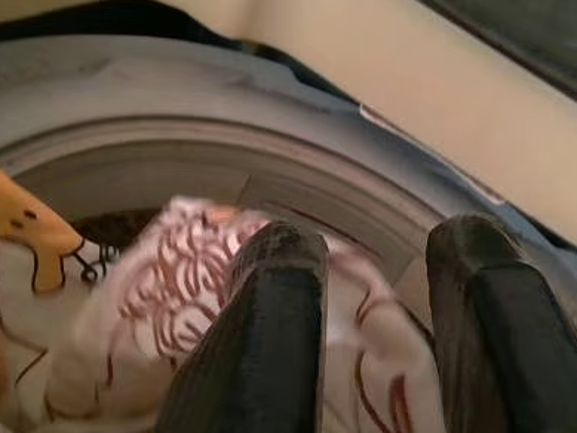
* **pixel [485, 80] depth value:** 31.3 cm
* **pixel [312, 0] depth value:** 33.7 cm
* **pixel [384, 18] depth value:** 32.2 cm
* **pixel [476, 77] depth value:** 31.5 cm
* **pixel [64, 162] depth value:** 33.5 cm
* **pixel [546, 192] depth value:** 32.7 cm
